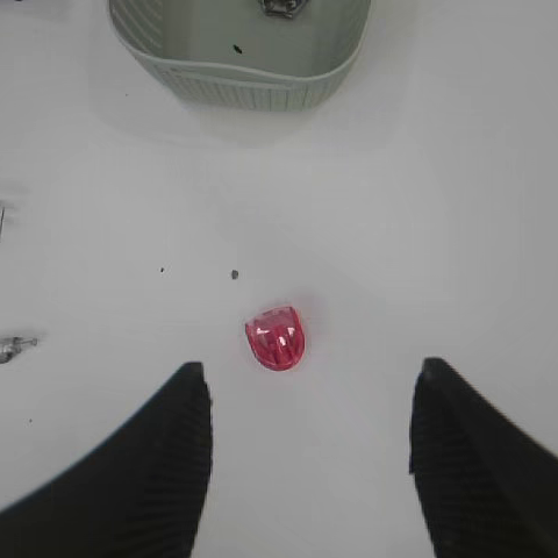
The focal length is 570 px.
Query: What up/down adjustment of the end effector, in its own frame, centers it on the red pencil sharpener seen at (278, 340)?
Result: Down: 13.5 centimetres.
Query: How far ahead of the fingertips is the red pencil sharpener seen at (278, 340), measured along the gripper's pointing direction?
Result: 22.4 centimetres.
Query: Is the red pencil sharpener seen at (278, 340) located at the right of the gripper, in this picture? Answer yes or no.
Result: No.
